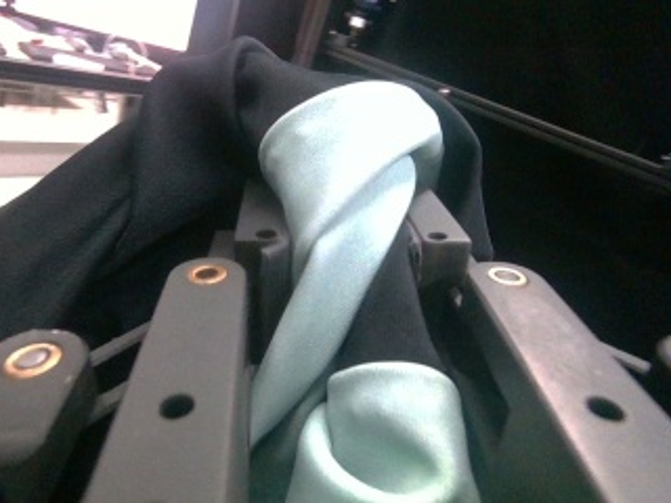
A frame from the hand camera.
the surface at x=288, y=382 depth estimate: 8.2 cm.
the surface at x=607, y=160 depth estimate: 119.6 cm.
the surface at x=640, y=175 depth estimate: 118.5 cm.
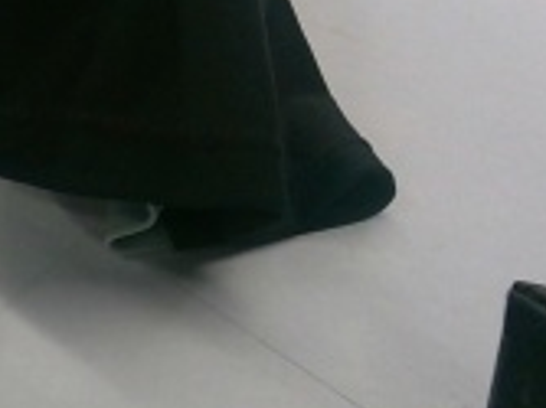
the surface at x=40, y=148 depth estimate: 13.6 cm.
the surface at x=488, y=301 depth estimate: 17.9 cm.
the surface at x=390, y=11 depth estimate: 25.2 cm.
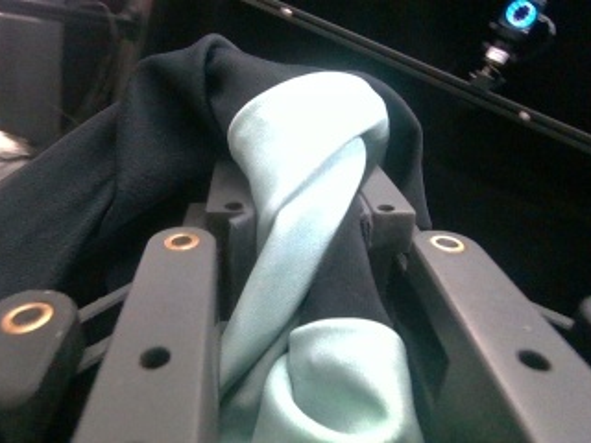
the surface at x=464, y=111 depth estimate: 122.0 cm.
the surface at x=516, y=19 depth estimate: 107.8 cm.
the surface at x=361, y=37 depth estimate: 117.2 cm.
